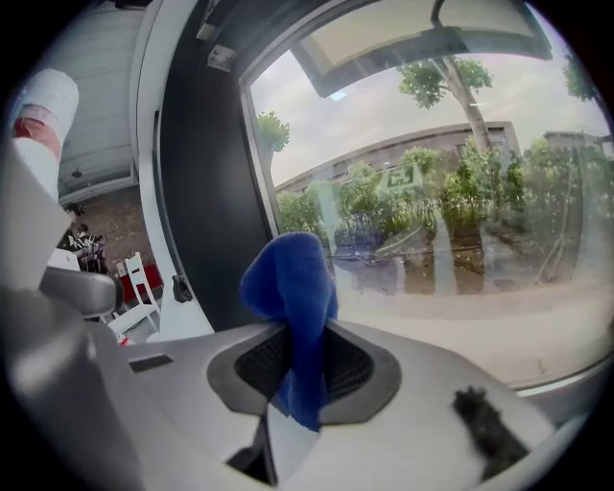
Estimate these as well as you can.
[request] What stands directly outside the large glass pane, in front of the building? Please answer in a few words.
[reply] A row of green shrubs.
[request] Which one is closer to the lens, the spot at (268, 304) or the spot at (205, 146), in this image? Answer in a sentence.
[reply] The spot at (268, 304) is in front.
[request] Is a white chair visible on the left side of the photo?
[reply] Yes, it is.
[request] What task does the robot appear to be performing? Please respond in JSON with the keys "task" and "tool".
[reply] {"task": "wiping a glass window", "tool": "blue cloth"}
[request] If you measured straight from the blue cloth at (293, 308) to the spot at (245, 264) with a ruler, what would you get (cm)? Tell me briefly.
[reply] About 13.6 cm, straight-line.
